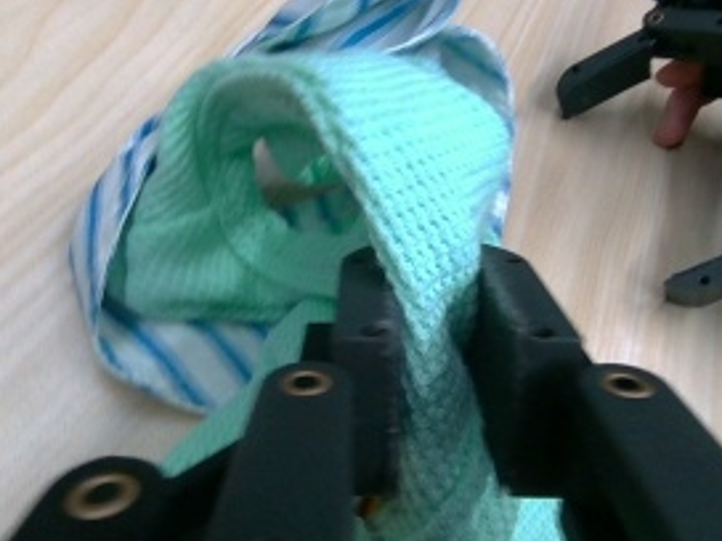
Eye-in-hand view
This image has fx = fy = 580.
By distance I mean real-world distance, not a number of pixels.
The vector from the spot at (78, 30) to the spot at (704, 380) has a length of 24.7 cm.
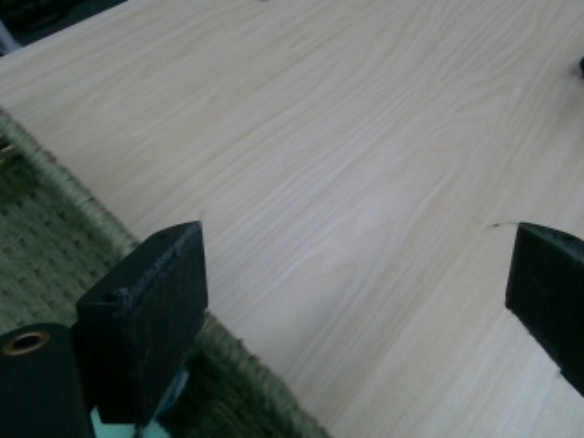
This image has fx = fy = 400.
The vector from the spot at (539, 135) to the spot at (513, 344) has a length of 18.6 cm.
